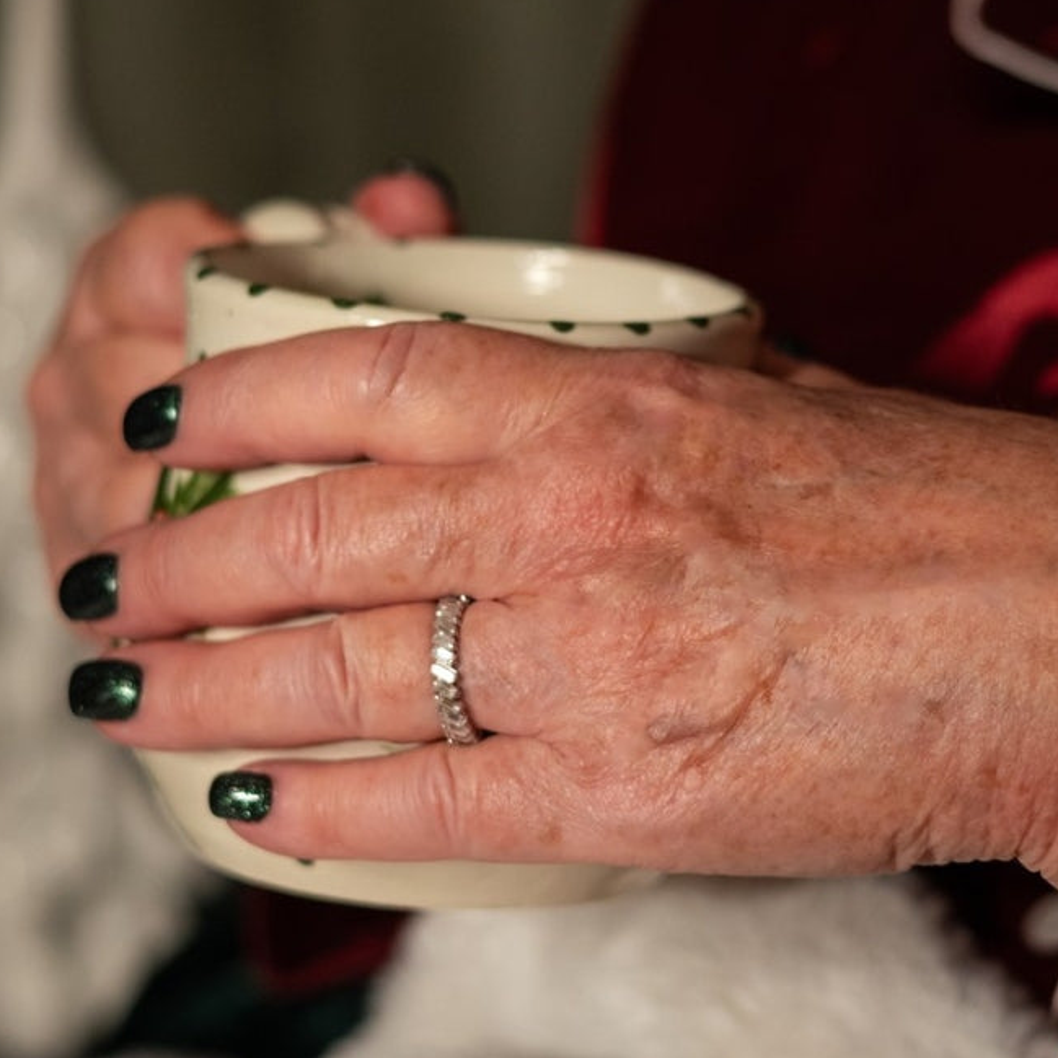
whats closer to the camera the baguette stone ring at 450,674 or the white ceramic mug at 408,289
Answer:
baguette stone ring
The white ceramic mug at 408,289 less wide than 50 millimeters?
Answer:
no
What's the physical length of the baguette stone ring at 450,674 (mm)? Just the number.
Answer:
19
